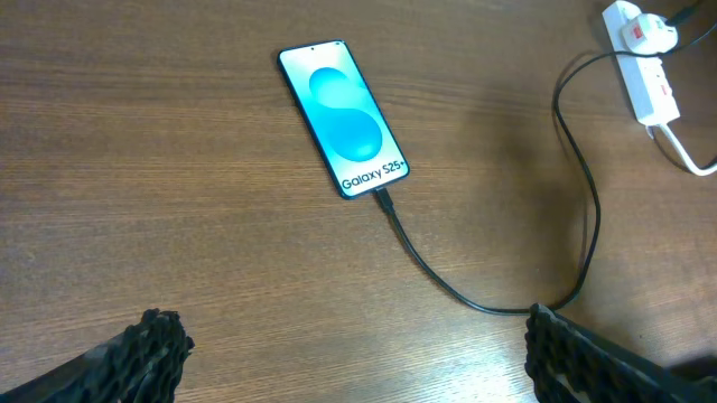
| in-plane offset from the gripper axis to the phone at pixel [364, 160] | right: 0.5 centimeters; down: 4.1 centimeters |
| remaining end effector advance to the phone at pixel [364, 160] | 24.6 centimeters |
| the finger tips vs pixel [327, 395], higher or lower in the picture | higher |
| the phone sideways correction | right: 0.5 centimeters |
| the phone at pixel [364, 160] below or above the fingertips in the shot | above |
